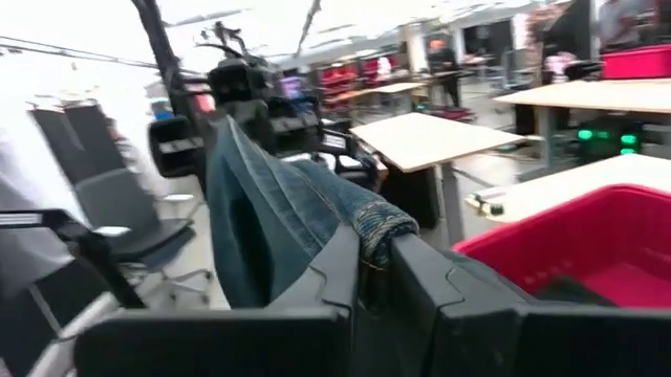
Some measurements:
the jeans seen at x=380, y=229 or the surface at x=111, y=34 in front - the jeans seen at x=380, y=229
